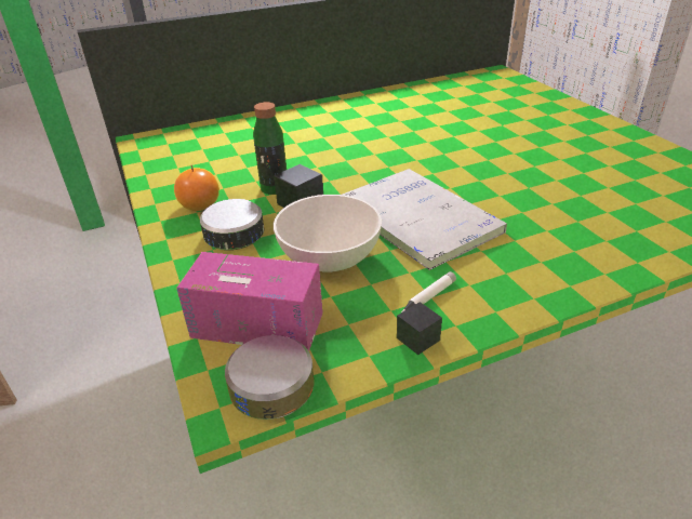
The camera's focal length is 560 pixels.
[INFO] the bottle at pixel 268,146 range from camera: 83.1 centimeters.
[INFO] the surface at 261,467 distance from viewpoint: 118.1 centimeters.
[INFO] the surface at 344,183 range from camera: 90.2 centimeters.
[INFO] depth at the can at pixel 231,224: 74.9 centimeters.
[INFO] direct distance the bowl at pixel 328,230–the can at pixel 231,224: 13.0 centimeters.
